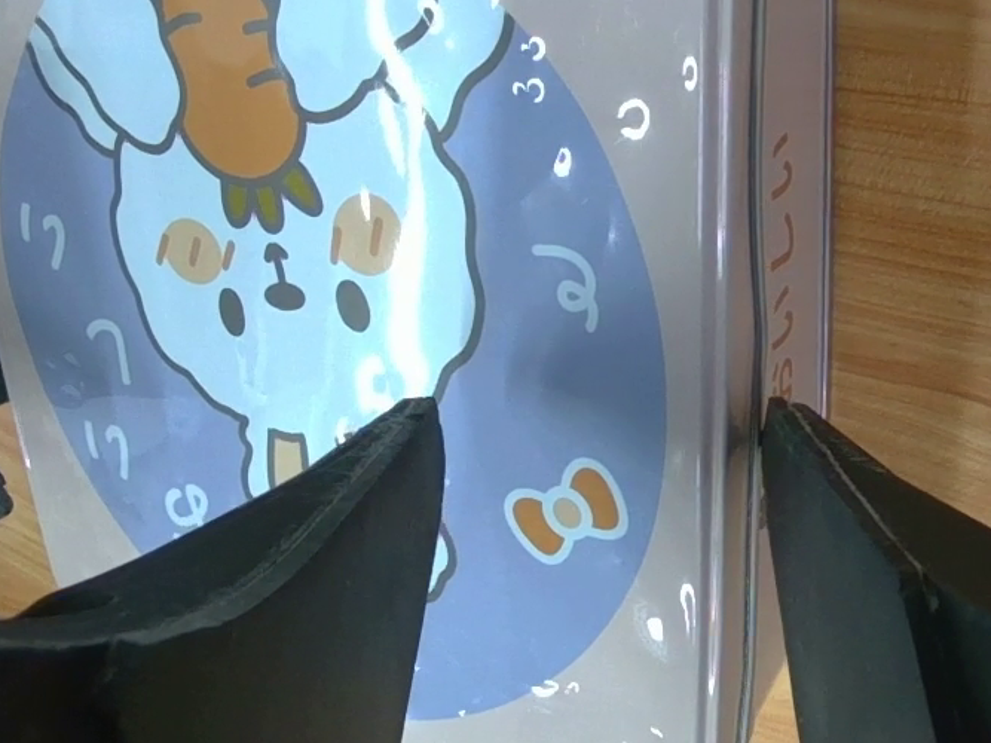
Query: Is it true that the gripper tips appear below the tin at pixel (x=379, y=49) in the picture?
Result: Yes
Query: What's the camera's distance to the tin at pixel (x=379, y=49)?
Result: About 15.2 cm
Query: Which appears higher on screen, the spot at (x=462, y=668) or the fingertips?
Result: The fingertips
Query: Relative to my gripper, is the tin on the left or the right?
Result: Left
